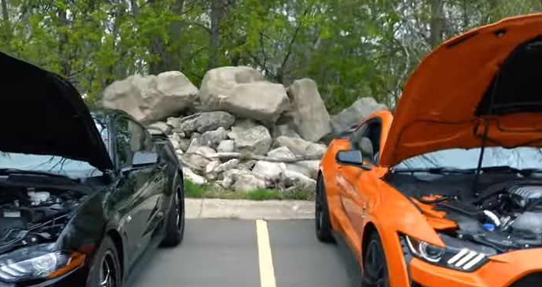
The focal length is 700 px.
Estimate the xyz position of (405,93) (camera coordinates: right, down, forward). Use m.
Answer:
(0.83, -0.31, 4.51)

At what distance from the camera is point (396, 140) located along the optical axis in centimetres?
488

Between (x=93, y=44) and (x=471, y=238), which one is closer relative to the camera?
(x=471, y=238)

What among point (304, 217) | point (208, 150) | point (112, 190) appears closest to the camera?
point (112, 190)

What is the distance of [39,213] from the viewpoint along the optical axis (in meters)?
3.91

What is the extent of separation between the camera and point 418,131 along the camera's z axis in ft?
16.0

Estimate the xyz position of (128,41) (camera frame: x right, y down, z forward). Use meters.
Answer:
(-2.62, -1.85, 12.86)

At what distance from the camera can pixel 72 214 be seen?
3712mm

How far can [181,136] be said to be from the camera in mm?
11228

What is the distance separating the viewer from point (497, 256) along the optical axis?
11.3ft

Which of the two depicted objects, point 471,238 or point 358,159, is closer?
point 471,238

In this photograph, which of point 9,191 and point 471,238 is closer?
point 471,238

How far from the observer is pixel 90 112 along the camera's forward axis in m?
4.68

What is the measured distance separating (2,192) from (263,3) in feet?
31.5

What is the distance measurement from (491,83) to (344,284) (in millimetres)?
1875

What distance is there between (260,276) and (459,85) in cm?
220

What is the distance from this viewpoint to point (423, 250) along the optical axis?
3.67m

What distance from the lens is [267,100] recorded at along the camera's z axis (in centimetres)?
1113

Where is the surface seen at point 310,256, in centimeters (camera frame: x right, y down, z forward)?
(35, 103, 637)

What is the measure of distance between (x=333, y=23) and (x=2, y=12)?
6.17 metres

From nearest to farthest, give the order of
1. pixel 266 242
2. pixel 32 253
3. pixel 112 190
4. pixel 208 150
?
pixel 32 253 → pixel 112 190 → pixel 266 242 → pixel 208 150

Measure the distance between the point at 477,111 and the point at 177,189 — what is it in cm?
300

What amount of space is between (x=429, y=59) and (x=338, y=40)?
9.96 metres
